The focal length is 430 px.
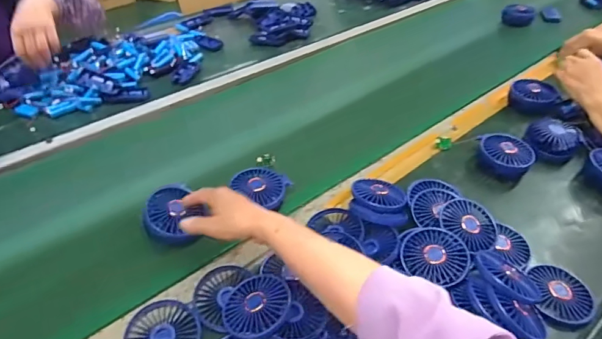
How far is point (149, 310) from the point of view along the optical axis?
541mm

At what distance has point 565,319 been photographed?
561 mm

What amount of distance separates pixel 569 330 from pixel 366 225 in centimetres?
28.1

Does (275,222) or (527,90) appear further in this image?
(527,90)

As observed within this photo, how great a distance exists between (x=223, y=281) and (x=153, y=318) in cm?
9.6

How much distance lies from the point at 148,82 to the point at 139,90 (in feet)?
0.099

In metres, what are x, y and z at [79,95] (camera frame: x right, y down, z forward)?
(-0.459, -0.153, 0.869)

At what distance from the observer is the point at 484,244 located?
60.8 cm

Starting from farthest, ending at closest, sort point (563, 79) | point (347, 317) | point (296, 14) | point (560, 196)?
point (296, 14), point (563, 79), point (560, 196), point (347, 317)

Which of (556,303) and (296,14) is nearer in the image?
(556,303)

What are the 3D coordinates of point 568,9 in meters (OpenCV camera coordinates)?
(0.823, -0.495, 1.326)

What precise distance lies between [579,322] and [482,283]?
13.7 centimetres

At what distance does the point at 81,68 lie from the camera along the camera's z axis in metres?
0.914

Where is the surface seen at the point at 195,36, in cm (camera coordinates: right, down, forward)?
(-28.0, -34.9, 110.9)

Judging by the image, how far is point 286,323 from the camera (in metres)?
0.530

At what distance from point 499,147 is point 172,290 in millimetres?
569

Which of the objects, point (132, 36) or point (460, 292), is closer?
point (460, 292)

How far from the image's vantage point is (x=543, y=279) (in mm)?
587

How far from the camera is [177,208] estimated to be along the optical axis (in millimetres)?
616

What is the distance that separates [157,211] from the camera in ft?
2.013

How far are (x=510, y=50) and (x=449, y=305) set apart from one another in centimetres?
113.2

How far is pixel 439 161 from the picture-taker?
0.770 m

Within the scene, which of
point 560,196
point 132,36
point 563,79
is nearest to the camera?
point 560,196
